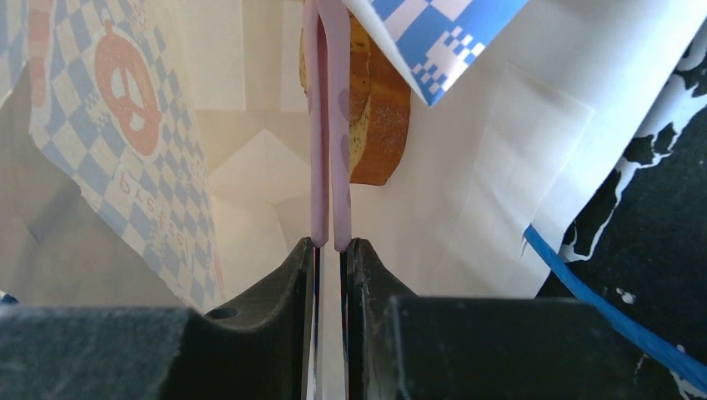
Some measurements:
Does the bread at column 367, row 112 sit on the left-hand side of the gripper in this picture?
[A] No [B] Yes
A

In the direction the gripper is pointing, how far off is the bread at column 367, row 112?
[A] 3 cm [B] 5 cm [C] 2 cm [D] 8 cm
D

